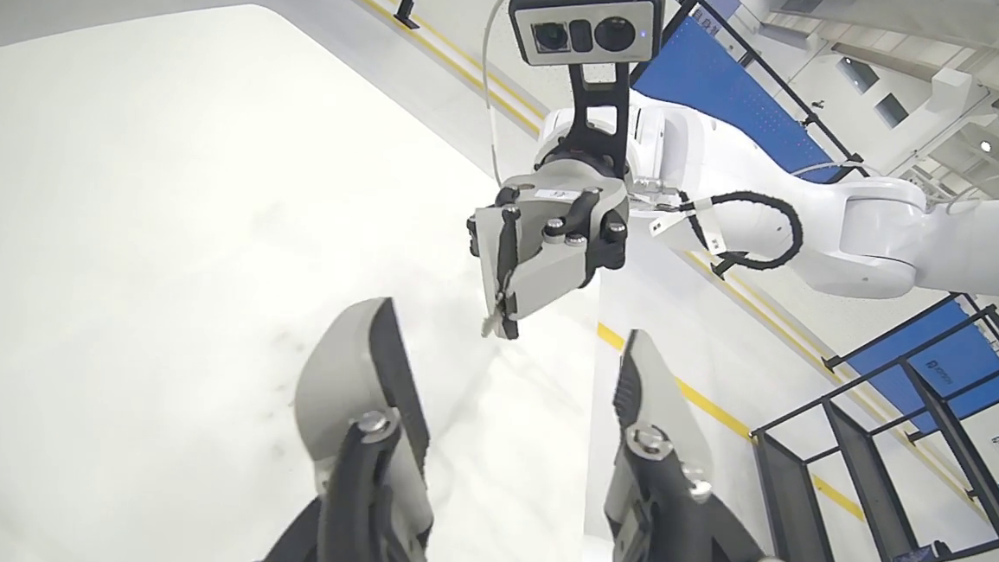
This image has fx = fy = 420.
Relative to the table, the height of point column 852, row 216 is 0.287 meters.
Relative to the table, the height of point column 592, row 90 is 0.228 meters.
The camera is 0.272 meters above the table.
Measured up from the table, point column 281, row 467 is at 0.000 meters.
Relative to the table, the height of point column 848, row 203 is 0.291 meters.
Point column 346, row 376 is 0.187 meters above the table.
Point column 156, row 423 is 0.000 meters above the table.
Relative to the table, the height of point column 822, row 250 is 0.253 meters.
